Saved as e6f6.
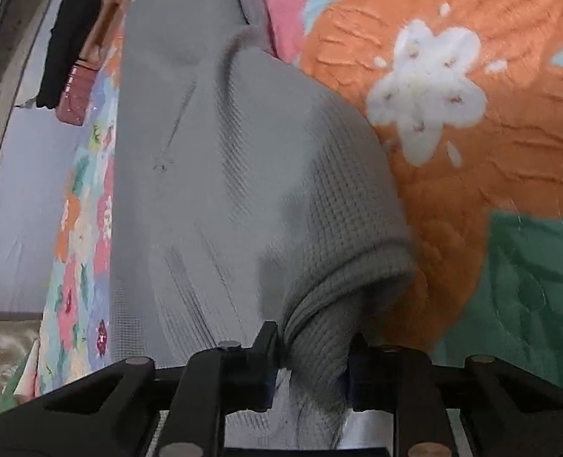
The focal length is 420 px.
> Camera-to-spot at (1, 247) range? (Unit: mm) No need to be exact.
1024
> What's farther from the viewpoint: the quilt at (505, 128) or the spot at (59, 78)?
spot at (59, 78)
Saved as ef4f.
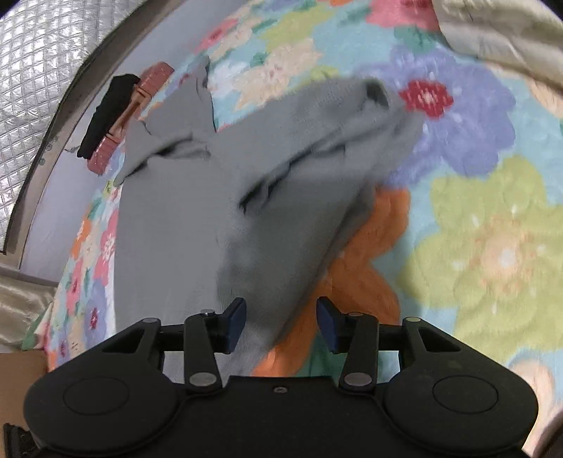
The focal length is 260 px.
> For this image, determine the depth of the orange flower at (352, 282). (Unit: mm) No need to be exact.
155
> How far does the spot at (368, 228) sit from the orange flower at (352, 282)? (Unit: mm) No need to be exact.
35
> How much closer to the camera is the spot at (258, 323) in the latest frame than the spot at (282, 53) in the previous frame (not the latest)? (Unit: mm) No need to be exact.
62
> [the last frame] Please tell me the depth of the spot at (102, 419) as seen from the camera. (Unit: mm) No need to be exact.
36
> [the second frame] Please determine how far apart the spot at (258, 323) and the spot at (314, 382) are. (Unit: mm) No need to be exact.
105
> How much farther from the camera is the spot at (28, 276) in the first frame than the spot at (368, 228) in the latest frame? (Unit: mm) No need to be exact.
937
